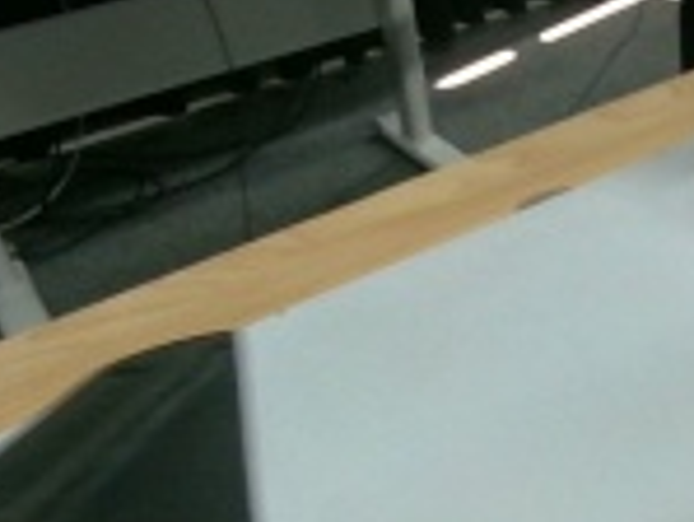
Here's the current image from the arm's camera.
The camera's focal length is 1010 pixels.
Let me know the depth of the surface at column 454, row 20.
The camera is 2452 mm from the surface at column 454, row 20.
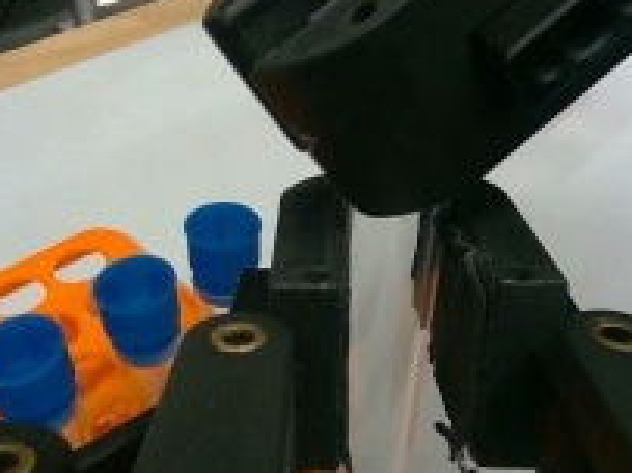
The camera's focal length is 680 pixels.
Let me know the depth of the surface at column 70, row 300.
The camera is 225 mm from the surface at column 70, row 300.
